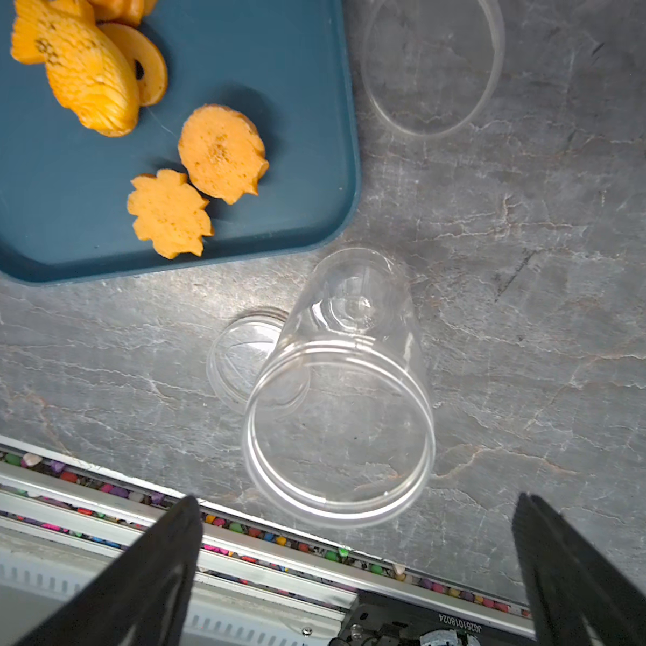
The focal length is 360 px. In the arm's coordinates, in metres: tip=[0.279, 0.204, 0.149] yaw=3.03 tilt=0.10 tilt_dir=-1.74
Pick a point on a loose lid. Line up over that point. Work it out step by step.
Loose lid: at (234, 353)
Going straight down, the gripper lands at: (357, 316)
Gap right in the picture: about -0.081 m
Gap up in the picture: about -0.025 m
Picture right, in the arm's axes = (cos(yaw), sin(yaw)) = (cos(3.03), sin(3.03)) = (-0.994, 0.111)
Picture up, in the arm's axes = (-sin(yaw), cos(yaw)) = (-0.111, -0.994)
Move = gap right * picture right + gap up * picture up = -0.081 * (-0.994, 0.111) + (-0.025) * (-0.111, -0.994) = (0.083, 0.016) m
Goal = tip + move = (0.279, 0.204) + (0.083, 0.016) = (0.362, 0.220) m
Length of the move = sqrt(0.083^2 + 0.016^2) = 0.085 m
Lined up already (within 0.02 m)? 0.085 >= 0.02, so no
